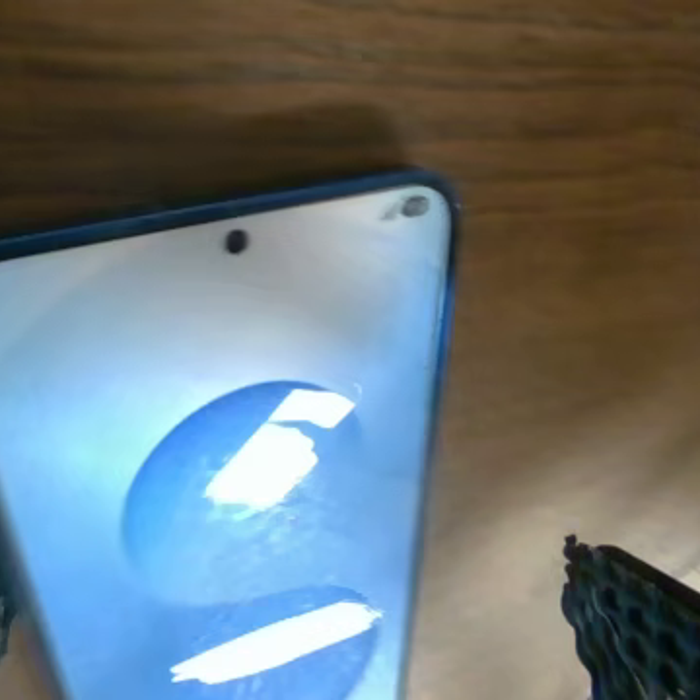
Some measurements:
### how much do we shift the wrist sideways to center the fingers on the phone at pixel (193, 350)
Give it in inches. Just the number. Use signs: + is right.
-0.5

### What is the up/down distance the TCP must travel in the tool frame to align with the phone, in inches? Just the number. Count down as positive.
-1.4

